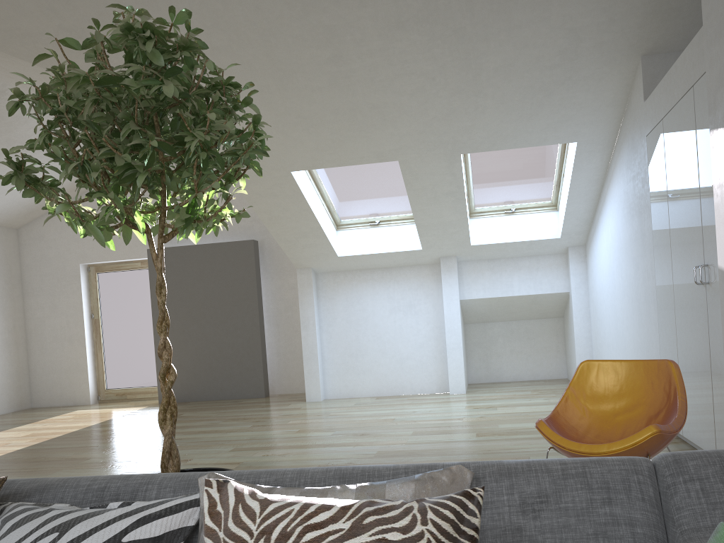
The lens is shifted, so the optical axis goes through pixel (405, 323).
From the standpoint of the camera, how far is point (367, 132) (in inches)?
217

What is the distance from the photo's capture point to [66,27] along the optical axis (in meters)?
4.36

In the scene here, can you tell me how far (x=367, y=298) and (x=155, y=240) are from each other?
359 centimetres

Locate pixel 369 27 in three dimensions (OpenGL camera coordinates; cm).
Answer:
(-25, 208, -441)

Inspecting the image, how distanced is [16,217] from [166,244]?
2229 millimetres

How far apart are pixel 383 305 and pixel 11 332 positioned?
228 inches

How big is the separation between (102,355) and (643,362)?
878 centimetres

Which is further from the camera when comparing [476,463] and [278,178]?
[278,178]

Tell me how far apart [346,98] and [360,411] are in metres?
3.35

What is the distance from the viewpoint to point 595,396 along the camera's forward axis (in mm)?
3378

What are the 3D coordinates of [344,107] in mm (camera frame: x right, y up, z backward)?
(-503, 1785, -5191)

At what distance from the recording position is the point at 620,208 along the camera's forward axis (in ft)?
18.7

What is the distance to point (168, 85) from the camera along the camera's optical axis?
1.64 meters

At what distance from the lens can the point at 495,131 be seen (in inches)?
217

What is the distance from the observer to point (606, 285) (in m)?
6.51

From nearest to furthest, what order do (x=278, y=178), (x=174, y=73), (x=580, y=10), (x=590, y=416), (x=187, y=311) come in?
(x=174, y=73)
(x=590, y=416)
(x=580, y=10)
(x=278, y=178)
(x=187, y=311)

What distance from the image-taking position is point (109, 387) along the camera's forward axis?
9.76m

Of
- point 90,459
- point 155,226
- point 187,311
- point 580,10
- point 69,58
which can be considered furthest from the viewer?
point 187,311

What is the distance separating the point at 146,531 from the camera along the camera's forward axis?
134cm

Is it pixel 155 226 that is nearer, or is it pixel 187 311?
pixel 155 226

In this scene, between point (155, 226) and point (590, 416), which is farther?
point (590, 416)

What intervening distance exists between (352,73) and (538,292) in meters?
3.96

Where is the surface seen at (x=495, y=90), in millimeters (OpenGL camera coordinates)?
(725, 1869, -5025)
